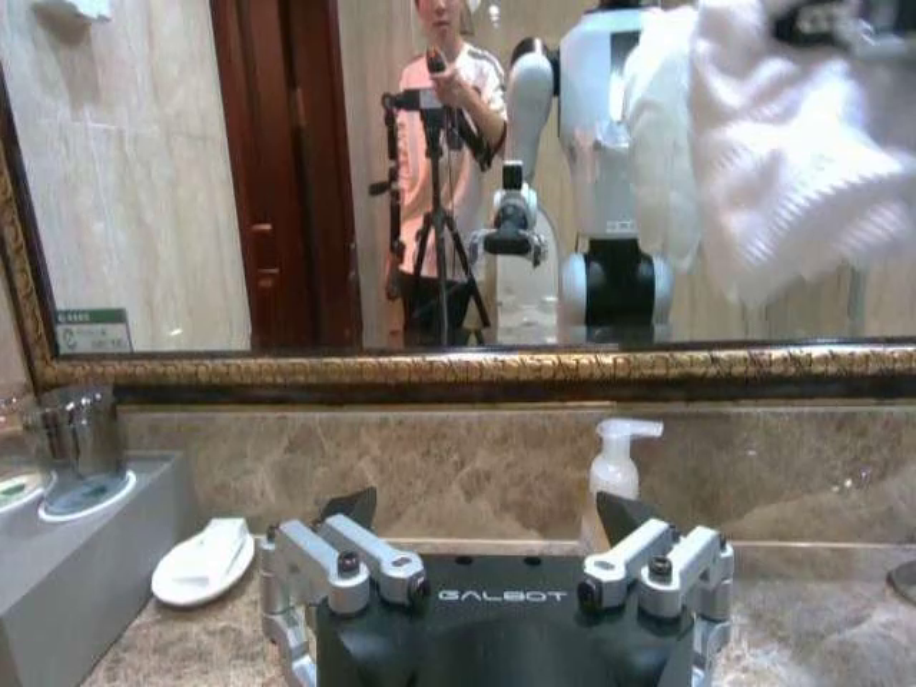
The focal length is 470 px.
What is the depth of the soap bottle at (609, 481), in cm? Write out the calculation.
Real span ≈ 3.9 cm
Edges: (591, 474), (637, 492)
Span in the image = √((637 − 591)² + (492 − 474)²) = 49 px
Distance = focal length × real span / span in the image = 470 × 3.9 / 49 = 37.4 cm
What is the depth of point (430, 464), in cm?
50.2
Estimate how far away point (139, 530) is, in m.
0.456
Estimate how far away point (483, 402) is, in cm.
48.5
